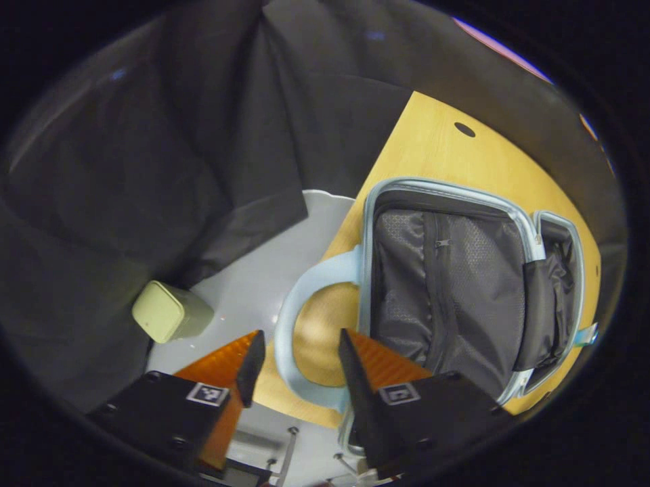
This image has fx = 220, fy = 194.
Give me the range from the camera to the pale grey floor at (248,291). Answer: 33.5 inches
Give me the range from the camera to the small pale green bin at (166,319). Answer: 19.5 inches
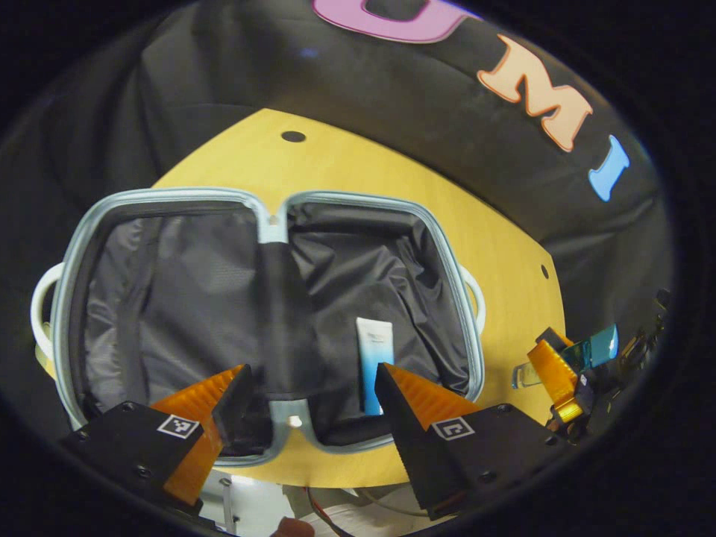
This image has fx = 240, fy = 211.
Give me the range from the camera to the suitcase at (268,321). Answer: 7.2 inches
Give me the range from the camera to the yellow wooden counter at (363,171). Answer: 18.0 inches
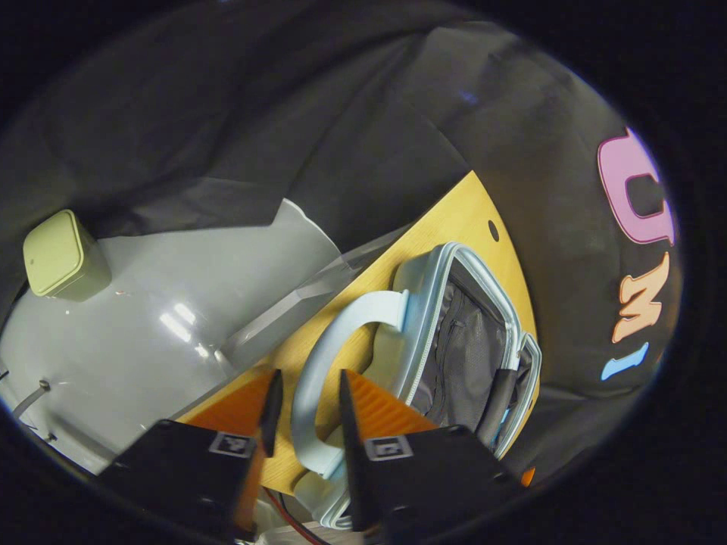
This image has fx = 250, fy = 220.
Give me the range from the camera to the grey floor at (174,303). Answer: 23.7 inches
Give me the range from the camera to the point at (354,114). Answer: 21.8 inches
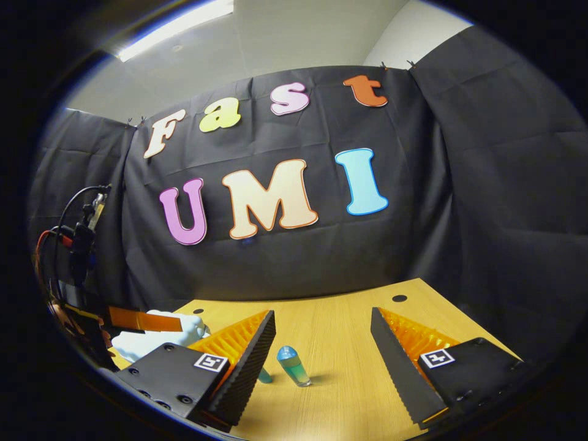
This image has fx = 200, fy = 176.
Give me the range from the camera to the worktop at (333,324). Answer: 21.6 inches
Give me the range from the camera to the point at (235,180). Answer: 32.0 inches
